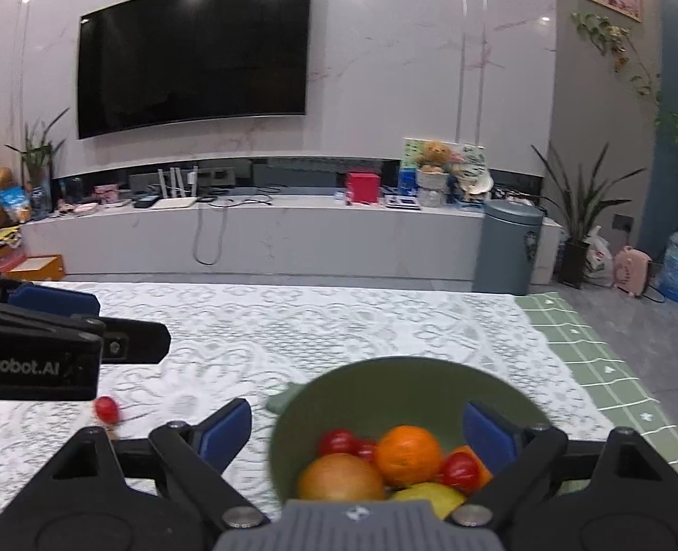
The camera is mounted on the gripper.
Question: depth from camera for the point at x=218, y=265
Reply in plain English.
Answer: In this image, the depth of the point at x=218, y=265 is roughly 5.6 ft.

Question: Tell me the distance from the camera to the point at x=248, y=266. Reply in plain English.
Answer: In camera coordinates, the point at x=248, y=266 has a depth of 5.6 ft.

Question: Distance of the point at x=254, y=362 from the lens? Reply in plain English.
Answer: Along the camera's viewing axis, the point at x=254, y=362 is 1.4 ft out.

